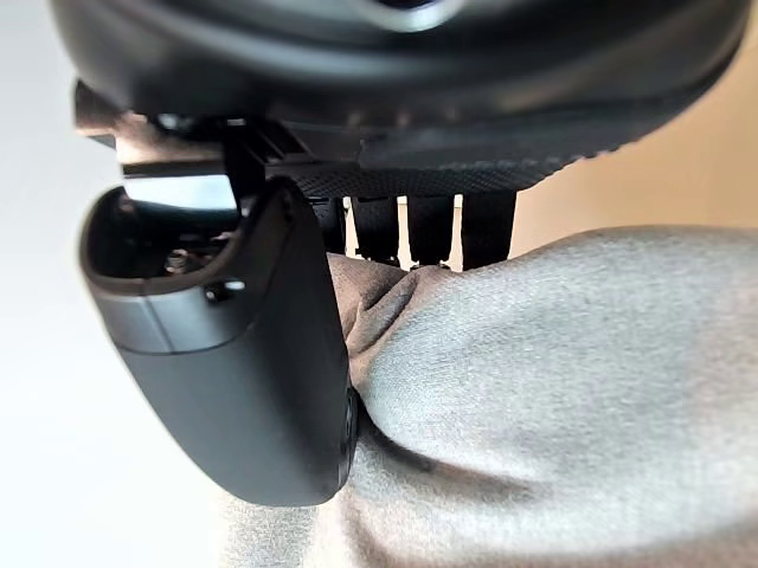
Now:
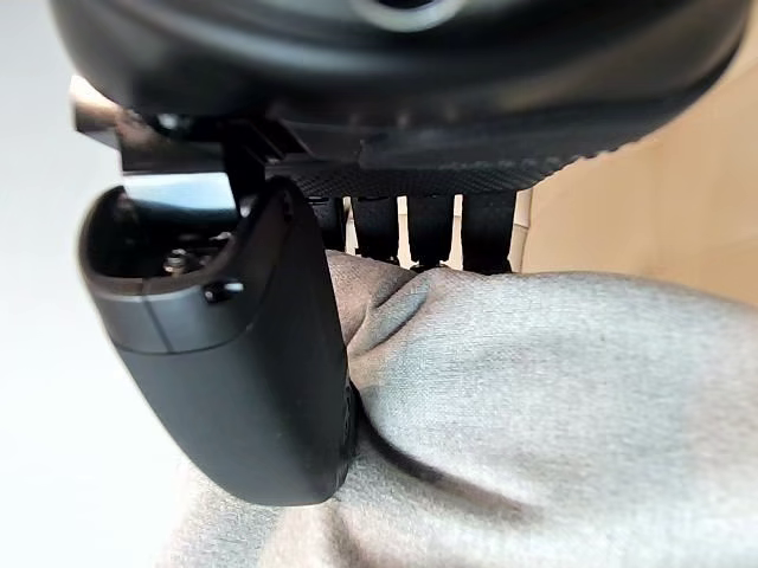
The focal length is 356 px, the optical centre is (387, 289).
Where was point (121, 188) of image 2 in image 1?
on the gripper
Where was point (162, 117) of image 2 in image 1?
on the gripper
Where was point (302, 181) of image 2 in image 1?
on the gripper
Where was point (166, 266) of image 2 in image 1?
on the gripper
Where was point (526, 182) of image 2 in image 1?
on the gripper
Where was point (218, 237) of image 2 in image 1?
on the gripper
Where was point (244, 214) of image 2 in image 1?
on the gripper
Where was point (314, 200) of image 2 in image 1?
on the gripper
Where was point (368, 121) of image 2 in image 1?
on the gripper
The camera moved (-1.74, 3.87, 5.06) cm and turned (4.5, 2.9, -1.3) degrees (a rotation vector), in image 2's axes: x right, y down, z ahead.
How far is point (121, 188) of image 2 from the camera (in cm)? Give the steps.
Same point in image 1: it moves with the camera, so can't triangulate
Depth by eye ~ 6.0 cm
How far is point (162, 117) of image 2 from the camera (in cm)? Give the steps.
Same point in image 1: it moves with the camera, so can't triangulate
Depth by eye ~ 4.9 cm
